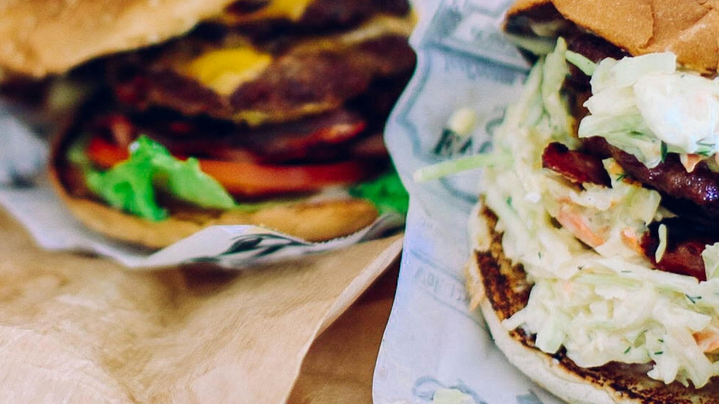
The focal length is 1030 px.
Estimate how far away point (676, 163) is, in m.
0.222
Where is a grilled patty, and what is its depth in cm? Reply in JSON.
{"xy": [714, 191], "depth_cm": 22.0}
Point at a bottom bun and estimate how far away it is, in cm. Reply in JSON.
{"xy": [194, 220], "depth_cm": 28.3}
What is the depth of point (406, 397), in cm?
24.0
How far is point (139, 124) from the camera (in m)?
0.308
